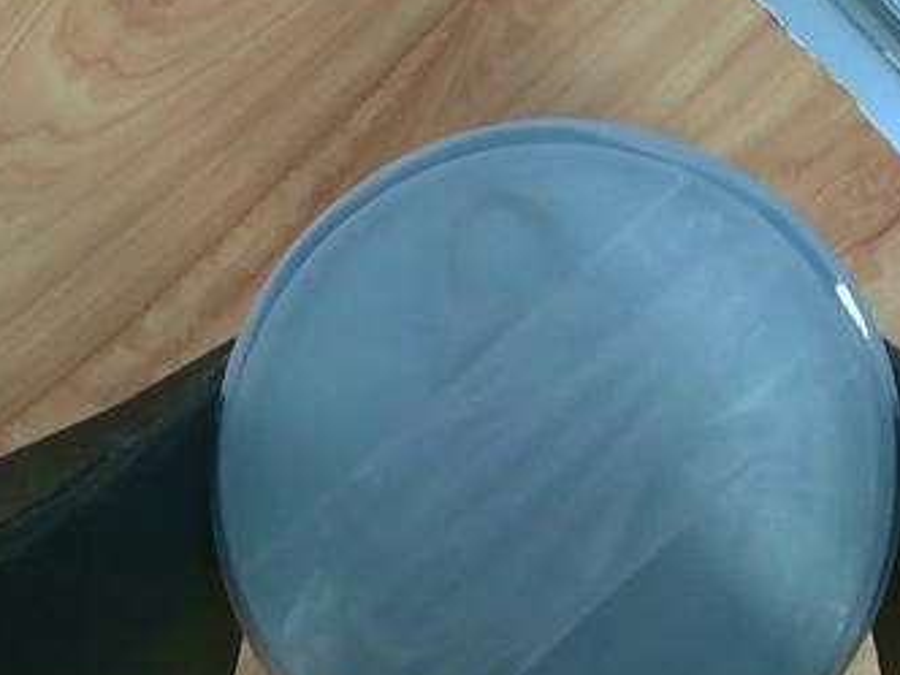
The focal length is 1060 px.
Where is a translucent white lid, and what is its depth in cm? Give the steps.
Location: (559, 500)
Opposite edges: (218, 470), (895, 470)
Apparent size = 895 - 218 = 677 px
Real size ≈ 6.9 cm
Distance from the camera = focal length × real size / apparent size = 1060 × 6.9 / 677 = 10.8 cm
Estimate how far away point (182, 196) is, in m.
0.204
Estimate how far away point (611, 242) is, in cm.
10.9
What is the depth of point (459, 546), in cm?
10.4
